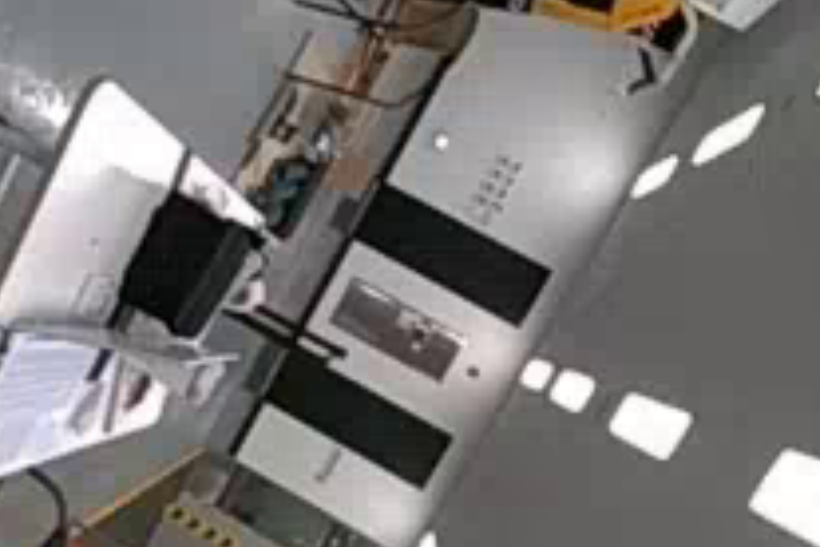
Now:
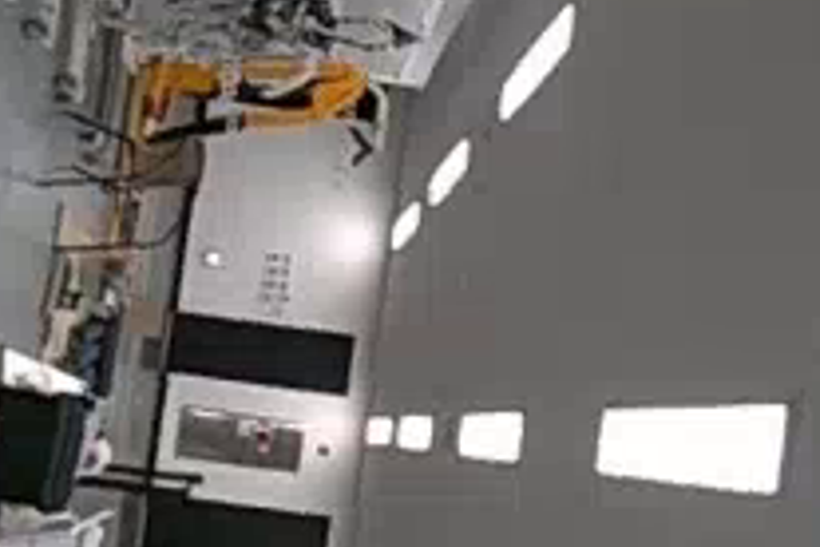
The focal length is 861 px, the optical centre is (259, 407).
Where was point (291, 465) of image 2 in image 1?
[436, 373]
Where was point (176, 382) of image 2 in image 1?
[357, 251]
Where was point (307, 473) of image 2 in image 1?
[448, 387]
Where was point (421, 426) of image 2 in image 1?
[581, 386]
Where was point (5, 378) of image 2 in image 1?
[183, 185]
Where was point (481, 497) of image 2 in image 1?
[613, 478]
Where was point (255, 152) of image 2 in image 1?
[524, 45]
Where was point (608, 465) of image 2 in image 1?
[763, 505]
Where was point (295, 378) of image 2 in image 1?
[474, 290]
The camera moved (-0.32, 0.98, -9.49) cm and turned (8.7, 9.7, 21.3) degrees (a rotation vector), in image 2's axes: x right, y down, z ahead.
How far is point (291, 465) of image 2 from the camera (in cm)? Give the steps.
Same point in image 1: (436, 373)
Lens distortion: small
Without the rotation = (436, 373) rotated by (-8.7, -9.7, -21.3) degrees = (291, 466)
Disparity in y = 466 - 465 = 1 px, too small to triangulate
Depth ≈ 874.2 cm
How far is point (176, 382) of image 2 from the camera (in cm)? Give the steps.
Same point in image 1: (357, 251)
Lens distortion: small
Without the rotation = (357, 251) rotated by (-8.7, -9.7, -21.3) degrees = (175, 383)
Disparity in x = 175 - 176 = -1 px, too small to triangulate
Depth ≈ 864.5 cm
